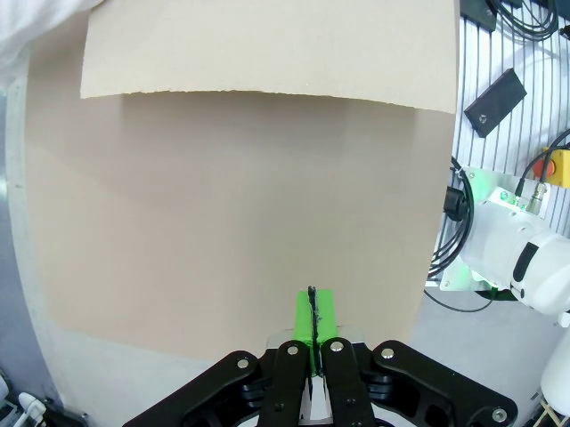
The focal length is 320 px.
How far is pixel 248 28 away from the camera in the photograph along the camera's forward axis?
20.2 cm

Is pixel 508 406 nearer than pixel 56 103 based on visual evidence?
Yes

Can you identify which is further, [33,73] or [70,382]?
[70,382]

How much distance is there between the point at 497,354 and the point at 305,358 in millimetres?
1912

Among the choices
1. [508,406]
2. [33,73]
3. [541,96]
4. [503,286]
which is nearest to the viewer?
[508,406]

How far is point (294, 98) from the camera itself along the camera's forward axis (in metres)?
0.351

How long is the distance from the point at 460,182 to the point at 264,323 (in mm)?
400

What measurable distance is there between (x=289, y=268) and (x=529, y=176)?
0.510 meters

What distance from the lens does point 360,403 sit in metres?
0.082

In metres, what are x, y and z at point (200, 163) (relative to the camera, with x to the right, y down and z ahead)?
(-0.098, -0.064, 0.371)

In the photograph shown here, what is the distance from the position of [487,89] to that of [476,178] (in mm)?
168

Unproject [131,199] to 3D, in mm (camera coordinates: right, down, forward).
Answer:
(-195, -22, 383)

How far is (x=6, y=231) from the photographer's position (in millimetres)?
1332

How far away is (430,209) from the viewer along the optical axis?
386 mm

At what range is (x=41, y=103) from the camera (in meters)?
0.345

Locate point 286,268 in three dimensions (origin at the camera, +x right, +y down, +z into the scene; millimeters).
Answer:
(4, 65, 407)

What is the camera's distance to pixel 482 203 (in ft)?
1.667

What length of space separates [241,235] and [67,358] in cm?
189.5

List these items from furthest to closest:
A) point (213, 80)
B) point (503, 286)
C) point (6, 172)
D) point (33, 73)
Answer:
point (6, 172)
point (503, 286)
point (33, 73)
point (213, 80)

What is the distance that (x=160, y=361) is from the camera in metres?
1.479

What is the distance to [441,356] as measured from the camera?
1395mm

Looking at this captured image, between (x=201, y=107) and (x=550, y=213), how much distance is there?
71.3cm
